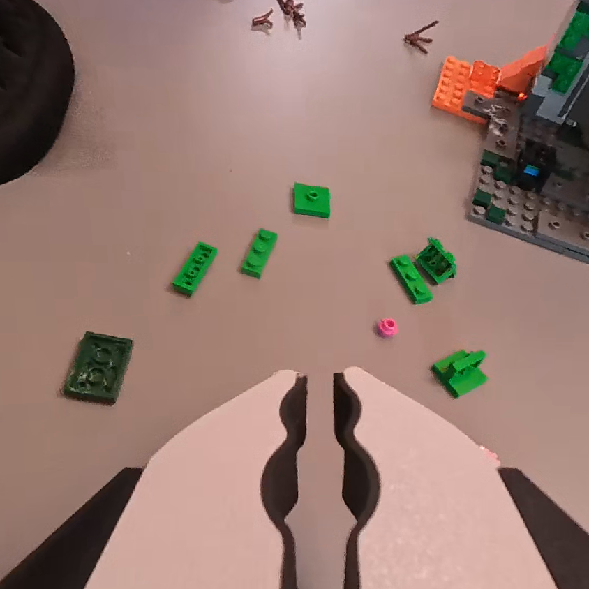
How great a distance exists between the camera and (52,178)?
250 millimetres

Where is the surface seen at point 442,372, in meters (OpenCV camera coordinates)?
(0.057, 0.032, 0.212)

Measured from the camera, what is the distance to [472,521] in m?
0.078

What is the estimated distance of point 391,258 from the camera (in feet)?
0.816

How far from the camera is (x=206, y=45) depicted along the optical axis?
1.089ft

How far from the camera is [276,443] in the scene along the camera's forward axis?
0.098 metres

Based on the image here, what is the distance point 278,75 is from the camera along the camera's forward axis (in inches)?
12.89

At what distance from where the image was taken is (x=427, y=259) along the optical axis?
0.250 metres

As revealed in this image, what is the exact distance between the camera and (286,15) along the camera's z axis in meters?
0.367

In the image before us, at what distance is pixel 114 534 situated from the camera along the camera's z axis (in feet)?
0.256

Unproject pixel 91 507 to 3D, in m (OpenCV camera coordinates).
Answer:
(-0.031, 0.034, 0.083)
